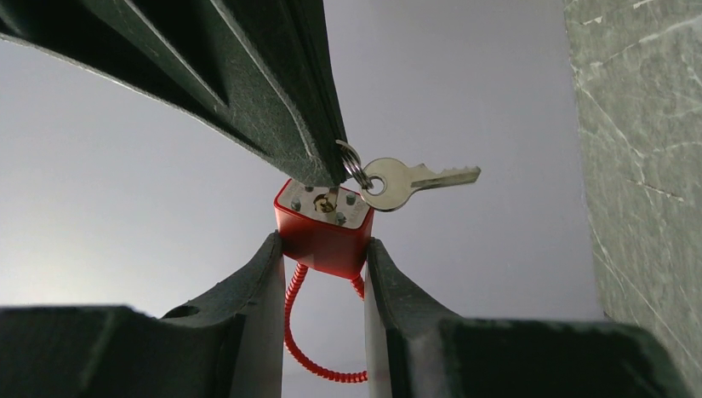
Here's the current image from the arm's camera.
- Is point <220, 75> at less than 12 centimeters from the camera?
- yes
